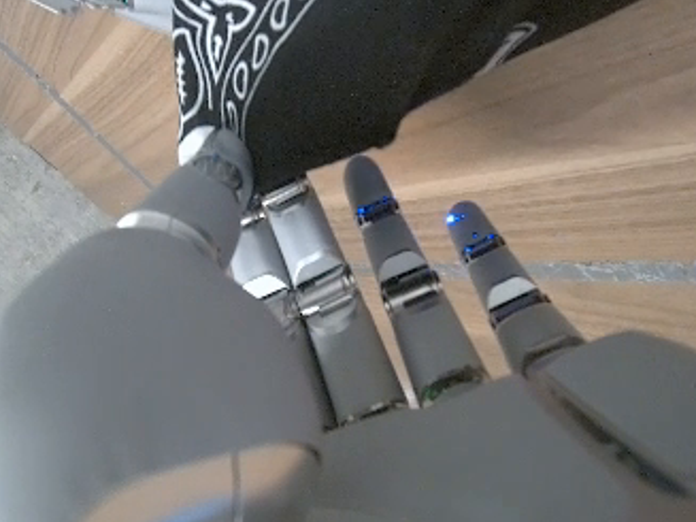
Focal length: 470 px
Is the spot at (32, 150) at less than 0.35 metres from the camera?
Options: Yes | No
No
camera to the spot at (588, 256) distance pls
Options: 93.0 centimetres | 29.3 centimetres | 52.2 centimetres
29.3 centimetres
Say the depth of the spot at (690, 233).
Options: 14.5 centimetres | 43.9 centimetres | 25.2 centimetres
25.2 centimetres
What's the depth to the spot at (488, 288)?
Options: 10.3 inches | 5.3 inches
5.3 inches
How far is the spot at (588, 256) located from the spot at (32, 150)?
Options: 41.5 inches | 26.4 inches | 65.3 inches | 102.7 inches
26.4 inches
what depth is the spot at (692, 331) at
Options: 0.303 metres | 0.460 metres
0.303 metres
